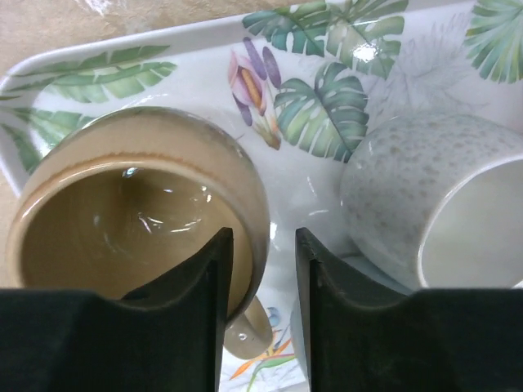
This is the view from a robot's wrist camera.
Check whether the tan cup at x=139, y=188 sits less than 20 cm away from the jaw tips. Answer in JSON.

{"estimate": true}

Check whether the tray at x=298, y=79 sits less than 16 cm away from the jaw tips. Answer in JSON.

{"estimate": true}

